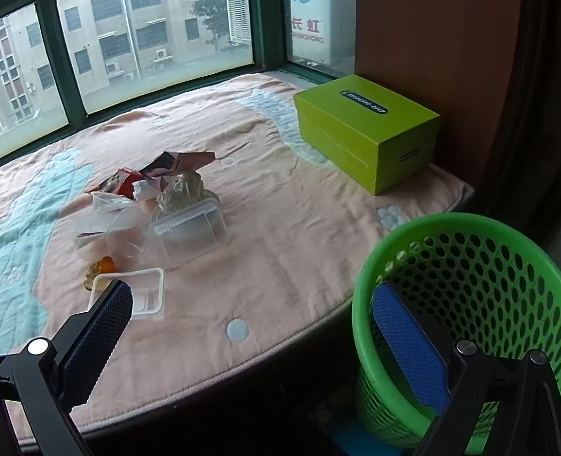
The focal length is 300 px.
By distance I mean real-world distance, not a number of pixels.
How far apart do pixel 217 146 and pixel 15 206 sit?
0.446 meters

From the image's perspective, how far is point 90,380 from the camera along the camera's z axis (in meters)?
0.070

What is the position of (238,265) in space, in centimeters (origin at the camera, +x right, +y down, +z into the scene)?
(-4.8, 4.3, 33.6)

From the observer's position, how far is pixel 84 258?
31.7 centimetres

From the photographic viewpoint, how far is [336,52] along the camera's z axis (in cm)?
96.9

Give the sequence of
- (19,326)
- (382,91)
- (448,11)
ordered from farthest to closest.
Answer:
1. (382,91)
2. (448,11)
3. (19,326)

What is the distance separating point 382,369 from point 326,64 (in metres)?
1.092

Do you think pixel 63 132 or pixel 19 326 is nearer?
pixel 19 326

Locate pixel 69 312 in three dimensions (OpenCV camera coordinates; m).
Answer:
(-0.247, 0.109, 0.283)

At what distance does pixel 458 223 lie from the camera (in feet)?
1.047

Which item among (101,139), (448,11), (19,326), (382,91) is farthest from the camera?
(101,139)

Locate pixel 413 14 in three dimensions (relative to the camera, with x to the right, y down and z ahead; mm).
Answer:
(218, -319, 342)

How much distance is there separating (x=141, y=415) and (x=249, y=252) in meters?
0.218

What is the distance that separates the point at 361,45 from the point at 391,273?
405 millimetres

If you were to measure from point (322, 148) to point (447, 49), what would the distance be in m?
0.266

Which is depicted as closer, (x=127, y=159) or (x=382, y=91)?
(x=382, y=91)

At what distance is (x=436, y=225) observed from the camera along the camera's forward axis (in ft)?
1.055

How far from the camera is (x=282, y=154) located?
0.498 metres

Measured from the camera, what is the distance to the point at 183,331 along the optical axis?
0.277 m

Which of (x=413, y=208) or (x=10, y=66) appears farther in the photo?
(x=10, y=66)

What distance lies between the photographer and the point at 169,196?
34.5 cm

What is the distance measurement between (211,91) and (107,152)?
355 millimetres

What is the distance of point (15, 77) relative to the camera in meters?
0.472
